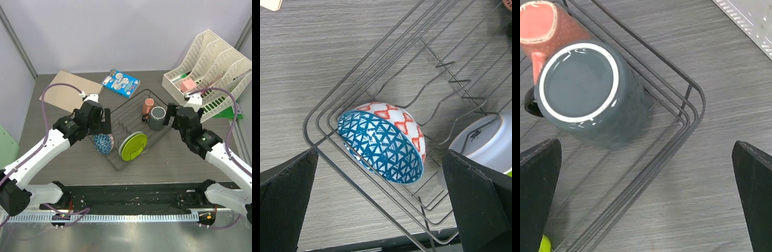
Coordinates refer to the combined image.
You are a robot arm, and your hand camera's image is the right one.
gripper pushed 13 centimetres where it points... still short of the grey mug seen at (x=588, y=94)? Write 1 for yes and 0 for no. 0
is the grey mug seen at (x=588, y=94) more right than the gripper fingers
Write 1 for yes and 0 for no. 0
